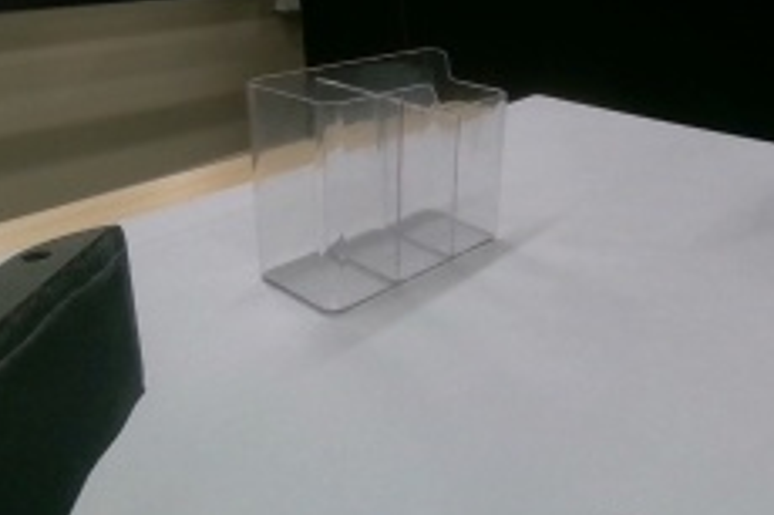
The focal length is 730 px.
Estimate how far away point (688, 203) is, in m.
0.472
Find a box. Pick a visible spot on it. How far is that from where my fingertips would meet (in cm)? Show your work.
Where the fingertips would meet: pixel (479, 251), depth ~ 11.4 cm
Box: pixel (378, 173), depth ~ 33.0 cm
Forward = object depth - fingertip depth = 33.0 - 11.4 = 21.6 cm
Right of the fingertips ~ -2.7 cm
Down from the fingertips ~ -2.1 cm
Distance = sqrt(forward**2 + right**2 + down**2) = sqrt(21.6**2 + (-2.7)**2 + (-2.1)**2) = 21.9 cm
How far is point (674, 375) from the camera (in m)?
0.299
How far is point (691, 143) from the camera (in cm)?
59.4
